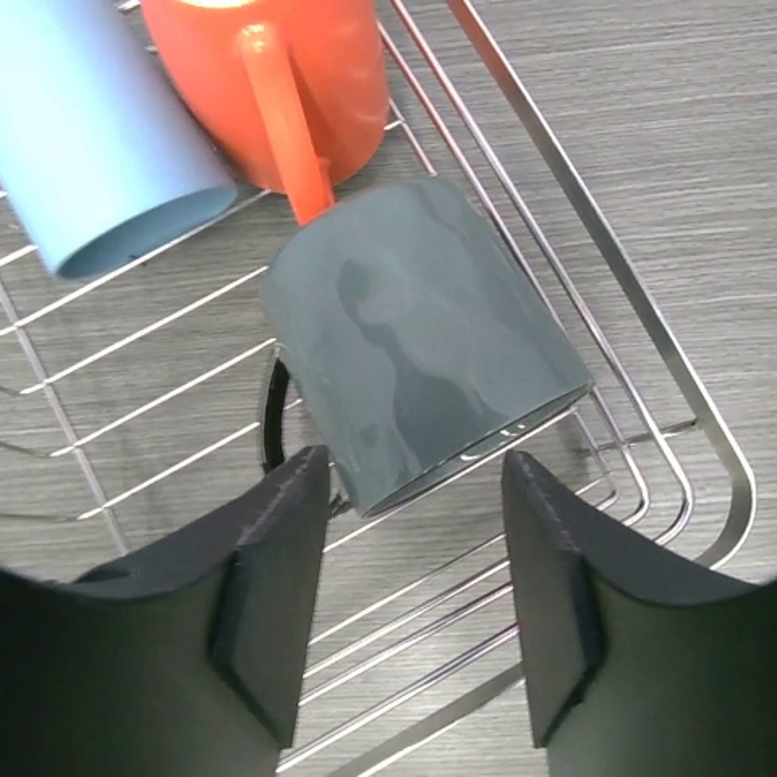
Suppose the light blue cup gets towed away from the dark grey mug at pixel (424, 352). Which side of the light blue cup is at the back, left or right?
Right
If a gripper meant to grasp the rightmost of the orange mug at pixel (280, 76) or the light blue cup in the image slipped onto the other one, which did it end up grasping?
The light blue cup
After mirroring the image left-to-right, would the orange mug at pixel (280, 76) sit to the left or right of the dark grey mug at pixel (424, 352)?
Right
